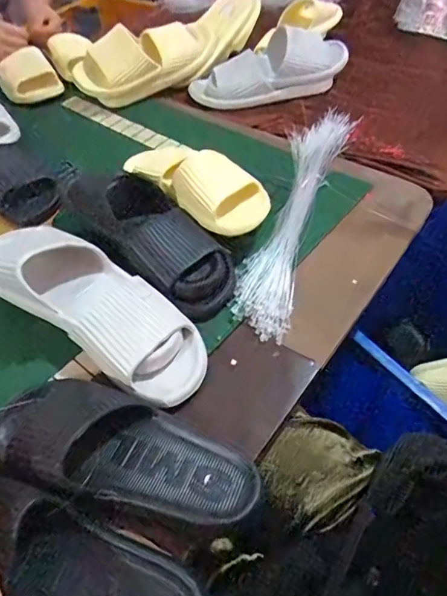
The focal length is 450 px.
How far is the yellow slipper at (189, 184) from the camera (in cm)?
64.1
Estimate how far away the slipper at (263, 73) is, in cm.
81.7
